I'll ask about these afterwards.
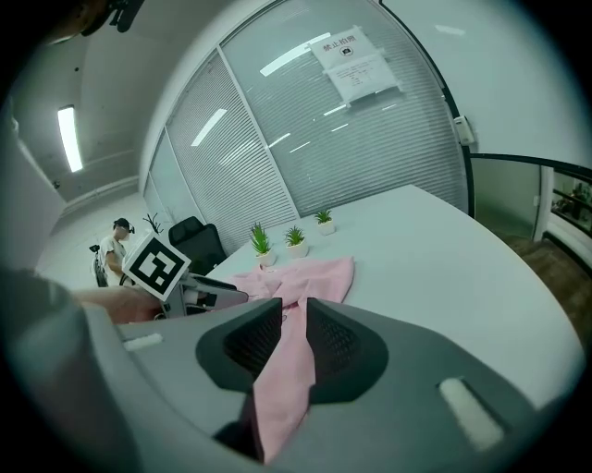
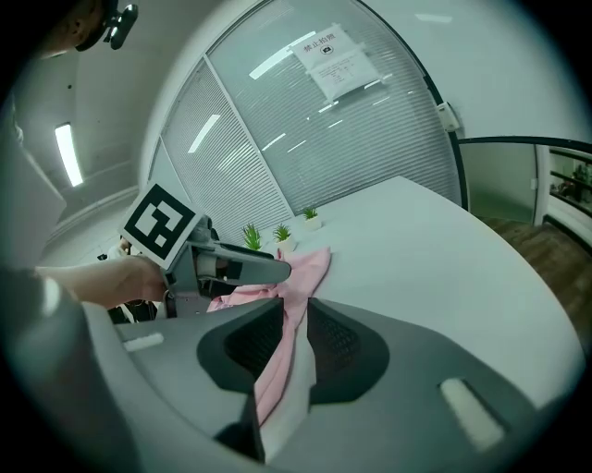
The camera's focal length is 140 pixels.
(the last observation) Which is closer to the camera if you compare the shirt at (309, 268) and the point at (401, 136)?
The shirt at (309, 268)
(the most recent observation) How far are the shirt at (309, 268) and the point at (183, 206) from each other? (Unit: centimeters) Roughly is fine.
Approx. 23 cm
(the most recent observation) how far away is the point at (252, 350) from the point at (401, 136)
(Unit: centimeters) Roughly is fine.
Approx. 94 cm
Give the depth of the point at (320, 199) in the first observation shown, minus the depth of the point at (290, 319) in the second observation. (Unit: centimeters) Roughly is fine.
68 cm
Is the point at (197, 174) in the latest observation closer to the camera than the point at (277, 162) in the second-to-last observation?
No
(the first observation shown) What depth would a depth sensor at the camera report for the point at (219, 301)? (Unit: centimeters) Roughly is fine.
Approx. 19 cm
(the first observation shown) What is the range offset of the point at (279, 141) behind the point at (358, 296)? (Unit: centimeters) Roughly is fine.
Approx. 58 cm
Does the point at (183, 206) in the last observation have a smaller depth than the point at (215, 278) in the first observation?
Yes
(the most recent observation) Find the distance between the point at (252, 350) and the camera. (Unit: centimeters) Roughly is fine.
Approx. 7 cm
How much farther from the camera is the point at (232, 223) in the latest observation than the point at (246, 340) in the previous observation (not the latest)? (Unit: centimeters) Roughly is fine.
120 cm
